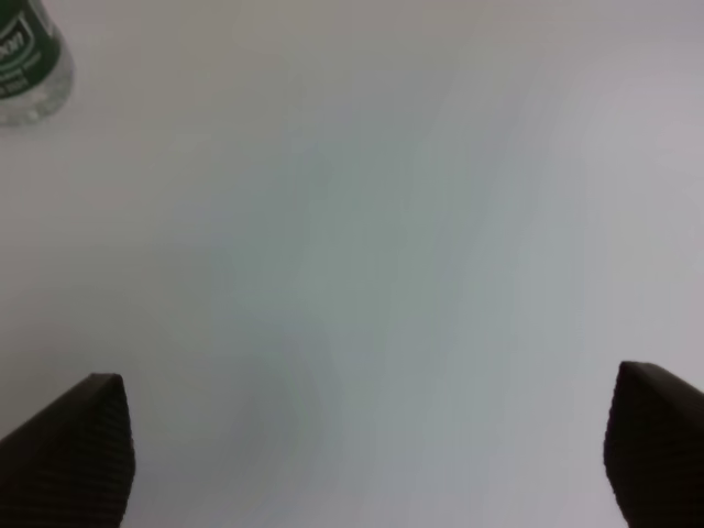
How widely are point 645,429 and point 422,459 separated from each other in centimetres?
14.9

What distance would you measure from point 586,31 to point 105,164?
0.841 ft

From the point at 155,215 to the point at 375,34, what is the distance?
0.149 m

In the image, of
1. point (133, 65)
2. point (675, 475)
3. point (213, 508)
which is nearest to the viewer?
point (675, 475)

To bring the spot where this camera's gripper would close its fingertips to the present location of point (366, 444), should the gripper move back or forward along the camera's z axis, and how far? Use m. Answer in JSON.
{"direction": "forward", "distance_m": 0.128}

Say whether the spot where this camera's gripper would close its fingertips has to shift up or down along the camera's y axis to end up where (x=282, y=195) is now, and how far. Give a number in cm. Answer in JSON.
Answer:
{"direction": "up", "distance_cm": 6.0}

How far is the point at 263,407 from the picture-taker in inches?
9.85

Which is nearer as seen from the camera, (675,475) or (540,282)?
(675,475)

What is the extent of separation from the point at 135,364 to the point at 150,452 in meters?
0.034

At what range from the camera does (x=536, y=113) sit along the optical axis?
0.332 m

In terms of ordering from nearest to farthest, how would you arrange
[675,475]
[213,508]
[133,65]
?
[675,475] < [213,508] < [133,65]

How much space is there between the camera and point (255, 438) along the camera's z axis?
245 mm

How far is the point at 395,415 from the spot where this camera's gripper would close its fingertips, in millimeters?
138

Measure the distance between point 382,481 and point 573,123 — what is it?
198mm

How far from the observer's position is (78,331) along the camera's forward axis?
0.255m

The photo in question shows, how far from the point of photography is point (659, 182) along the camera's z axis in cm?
32.2

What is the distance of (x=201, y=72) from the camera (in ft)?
1.054

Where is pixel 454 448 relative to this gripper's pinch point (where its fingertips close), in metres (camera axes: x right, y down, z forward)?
(0.035, 0.039, 0.132)

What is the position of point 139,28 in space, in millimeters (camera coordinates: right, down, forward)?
(-105, -115, 329)

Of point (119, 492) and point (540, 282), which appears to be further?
point (540, 282)

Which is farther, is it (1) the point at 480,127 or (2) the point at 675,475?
(1) the point at 480,127

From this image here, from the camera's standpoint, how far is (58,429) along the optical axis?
0.095 meters

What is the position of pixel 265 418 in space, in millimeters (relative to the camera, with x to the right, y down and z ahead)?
(-33, 57, 249)

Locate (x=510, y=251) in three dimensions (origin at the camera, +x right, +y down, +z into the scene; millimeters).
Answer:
(69, -6, 295)

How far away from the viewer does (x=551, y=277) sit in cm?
29.1

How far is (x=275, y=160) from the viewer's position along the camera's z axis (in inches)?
11.91

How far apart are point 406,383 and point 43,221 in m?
0.161
